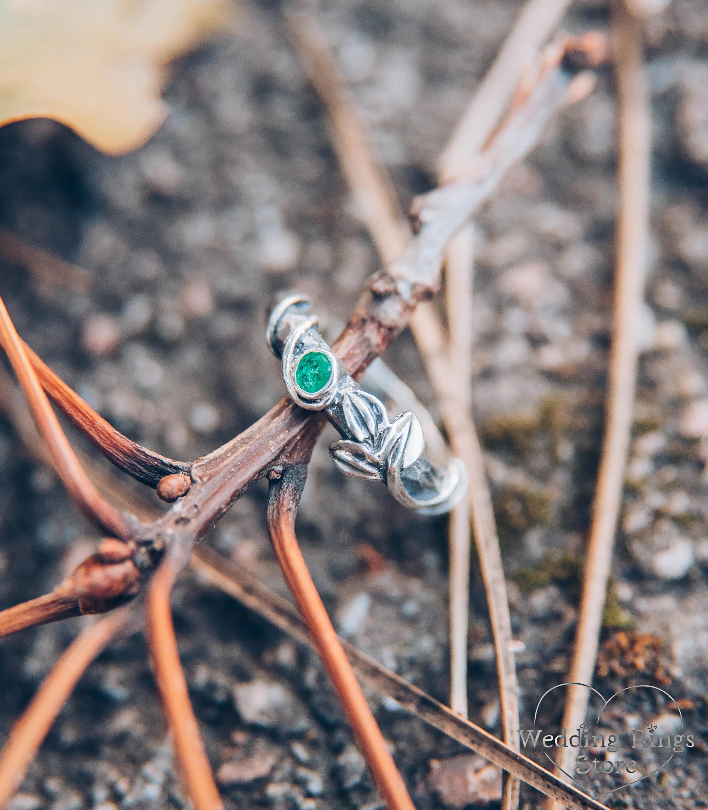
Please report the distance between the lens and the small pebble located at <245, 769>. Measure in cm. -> 6.3 cm.
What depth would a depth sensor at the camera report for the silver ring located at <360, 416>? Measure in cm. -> 5.5 cm.
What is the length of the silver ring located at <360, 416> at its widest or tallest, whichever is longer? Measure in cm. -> 2.0 cm.
